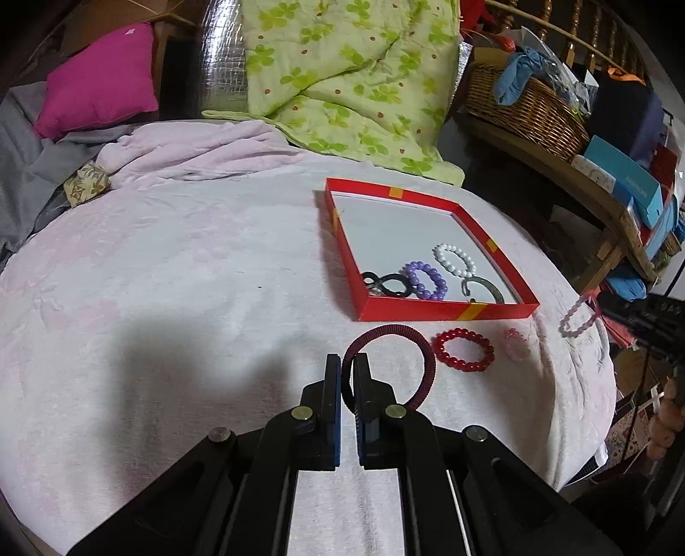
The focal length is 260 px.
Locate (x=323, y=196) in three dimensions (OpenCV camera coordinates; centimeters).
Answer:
(-3.0, -15.8, 40.7)

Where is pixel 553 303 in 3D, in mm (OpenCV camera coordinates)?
(384, 19, 362)

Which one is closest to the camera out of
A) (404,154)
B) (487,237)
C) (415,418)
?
(415,418)

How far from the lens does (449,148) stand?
963mm

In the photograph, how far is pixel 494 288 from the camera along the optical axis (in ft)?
1.019

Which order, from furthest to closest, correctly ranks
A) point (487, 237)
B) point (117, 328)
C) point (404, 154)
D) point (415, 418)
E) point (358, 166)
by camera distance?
point (404, 154) → point (358, 166) → point (487, 237) → point (117, 328) → point (415, 418)

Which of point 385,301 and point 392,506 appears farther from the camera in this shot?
point 385,301

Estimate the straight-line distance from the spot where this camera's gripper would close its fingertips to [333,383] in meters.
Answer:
0.033

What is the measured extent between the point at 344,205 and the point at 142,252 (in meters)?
0.287

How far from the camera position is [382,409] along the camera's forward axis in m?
0.080

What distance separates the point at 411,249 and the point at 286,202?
0.193 m

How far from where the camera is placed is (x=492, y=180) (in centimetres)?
102.7

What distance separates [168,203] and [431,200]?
17.56 inches

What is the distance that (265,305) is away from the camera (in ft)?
0.744

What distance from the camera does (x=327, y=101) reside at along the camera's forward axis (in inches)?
26.79

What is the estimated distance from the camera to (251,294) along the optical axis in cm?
23.1

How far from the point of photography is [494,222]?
1.834ft

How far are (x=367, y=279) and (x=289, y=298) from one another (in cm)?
8.2

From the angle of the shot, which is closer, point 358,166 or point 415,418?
point 415,418

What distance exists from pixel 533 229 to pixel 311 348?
1.004 meters

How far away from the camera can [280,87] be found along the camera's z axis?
623 mm

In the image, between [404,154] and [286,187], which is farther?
[404,154]

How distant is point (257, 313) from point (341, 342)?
7.5 centimetres

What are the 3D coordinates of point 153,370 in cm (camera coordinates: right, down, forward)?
(-14.2, 5.8, 15.5)

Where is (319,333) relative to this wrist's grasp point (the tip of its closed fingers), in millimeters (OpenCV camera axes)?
(-19, -1, 88)

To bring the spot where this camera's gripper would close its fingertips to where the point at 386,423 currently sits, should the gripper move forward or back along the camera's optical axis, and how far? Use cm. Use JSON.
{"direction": "back", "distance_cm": 5.7}

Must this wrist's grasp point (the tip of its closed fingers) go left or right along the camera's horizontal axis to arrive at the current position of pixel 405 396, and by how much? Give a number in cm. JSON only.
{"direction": "right", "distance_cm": 5.0}
